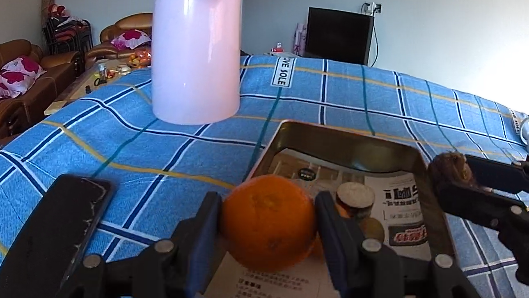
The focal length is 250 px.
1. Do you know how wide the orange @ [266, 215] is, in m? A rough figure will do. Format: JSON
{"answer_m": 0.04}
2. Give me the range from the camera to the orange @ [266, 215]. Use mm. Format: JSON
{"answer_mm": 99}
